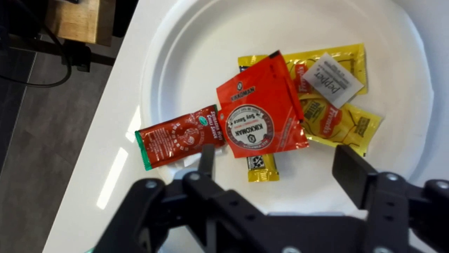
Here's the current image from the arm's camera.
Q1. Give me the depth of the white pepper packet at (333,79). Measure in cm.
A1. 19.6 cm.

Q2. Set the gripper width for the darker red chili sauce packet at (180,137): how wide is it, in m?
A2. 0.035 m.

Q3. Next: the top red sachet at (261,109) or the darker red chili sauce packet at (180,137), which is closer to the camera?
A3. The top red sachet.

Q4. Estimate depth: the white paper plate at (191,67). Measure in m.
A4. 0.233 m.

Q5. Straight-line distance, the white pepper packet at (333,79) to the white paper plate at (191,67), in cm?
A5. 12.1 cm.

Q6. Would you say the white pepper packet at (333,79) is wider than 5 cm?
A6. No.

